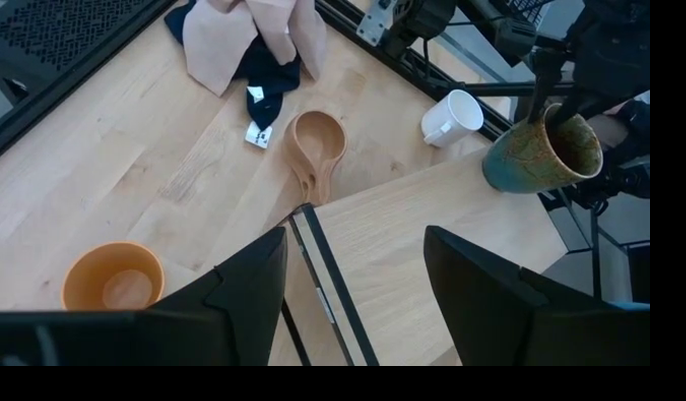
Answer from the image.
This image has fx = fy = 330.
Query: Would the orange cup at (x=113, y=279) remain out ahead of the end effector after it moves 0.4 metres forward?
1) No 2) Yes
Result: 1
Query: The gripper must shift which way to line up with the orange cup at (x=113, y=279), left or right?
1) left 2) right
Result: 1
